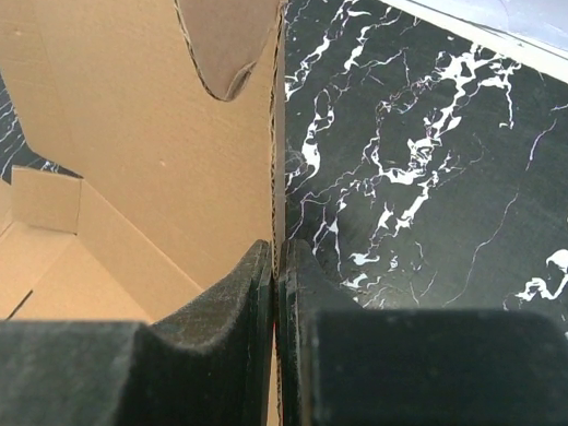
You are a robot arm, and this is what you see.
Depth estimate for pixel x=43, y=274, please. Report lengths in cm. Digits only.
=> 40
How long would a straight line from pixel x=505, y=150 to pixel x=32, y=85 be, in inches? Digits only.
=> 15
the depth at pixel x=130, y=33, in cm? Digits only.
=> 21
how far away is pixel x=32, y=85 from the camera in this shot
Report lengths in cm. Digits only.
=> 32
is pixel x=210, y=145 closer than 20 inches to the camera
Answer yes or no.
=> Yes.
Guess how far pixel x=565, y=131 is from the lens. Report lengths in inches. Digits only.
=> 14
